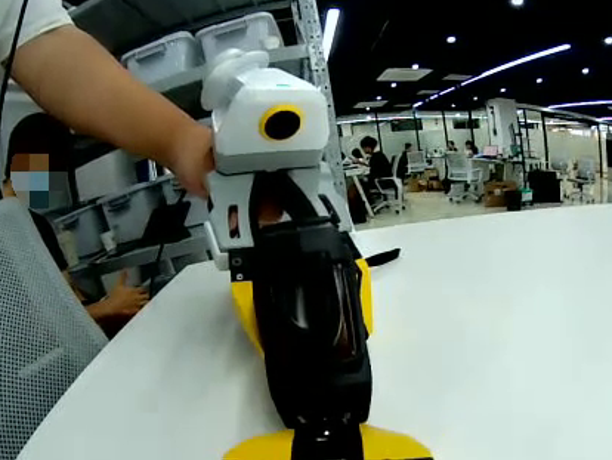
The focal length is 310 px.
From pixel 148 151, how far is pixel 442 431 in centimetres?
30.9

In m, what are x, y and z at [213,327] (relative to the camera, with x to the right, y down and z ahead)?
(-0.078, 0.079, 0.244)

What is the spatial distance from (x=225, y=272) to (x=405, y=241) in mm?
237

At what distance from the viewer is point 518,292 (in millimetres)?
205

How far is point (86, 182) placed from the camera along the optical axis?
1.84 metres

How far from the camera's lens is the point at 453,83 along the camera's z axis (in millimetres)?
4910

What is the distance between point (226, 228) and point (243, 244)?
0.02 metres

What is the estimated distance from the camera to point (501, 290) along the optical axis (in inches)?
8.36

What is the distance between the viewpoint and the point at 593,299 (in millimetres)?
161

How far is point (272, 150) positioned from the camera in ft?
0.63

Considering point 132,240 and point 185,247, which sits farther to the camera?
point 132,240

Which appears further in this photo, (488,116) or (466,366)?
(488,116)

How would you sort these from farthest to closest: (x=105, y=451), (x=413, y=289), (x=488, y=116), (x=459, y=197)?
(x=488, y=116), (x=459, y=197), (x=413, y=289), (x=105, y=451)

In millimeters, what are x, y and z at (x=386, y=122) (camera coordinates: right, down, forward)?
(1404, -1992, 5306)

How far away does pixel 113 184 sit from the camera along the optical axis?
196.1cm

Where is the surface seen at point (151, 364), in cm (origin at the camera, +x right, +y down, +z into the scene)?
(-11.8, 9.5, 19.7)

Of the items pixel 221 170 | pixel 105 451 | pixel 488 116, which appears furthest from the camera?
pixel 488 116

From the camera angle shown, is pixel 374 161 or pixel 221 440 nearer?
pixel 221 440

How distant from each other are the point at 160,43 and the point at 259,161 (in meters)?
1.14

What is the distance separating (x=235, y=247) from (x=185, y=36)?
1.18m

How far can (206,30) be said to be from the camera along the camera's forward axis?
974 mm

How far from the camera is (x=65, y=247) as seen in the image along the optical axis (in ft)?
3.60

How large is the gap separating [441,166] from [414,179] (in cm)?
54.5
